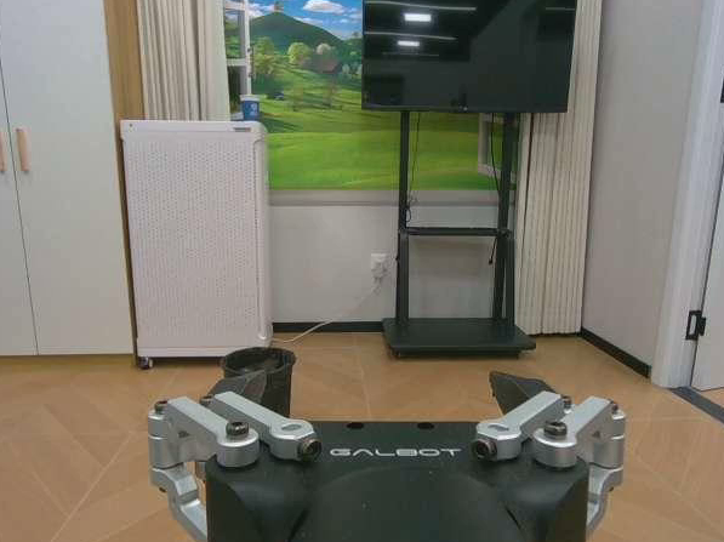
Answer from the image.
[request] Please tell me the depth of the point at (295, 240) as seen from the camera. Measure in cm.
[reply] 248 cm
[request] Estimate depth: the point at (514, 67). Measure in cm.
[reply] 214 cm
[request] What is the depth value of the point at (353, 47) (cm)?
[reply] 232 cm
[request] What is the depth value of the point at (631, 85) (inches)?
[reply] 83 in
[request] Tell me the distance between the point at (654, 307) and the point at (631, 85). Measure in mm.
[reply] 993 mm
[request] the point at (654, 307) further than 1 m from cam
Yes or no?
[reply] Yes
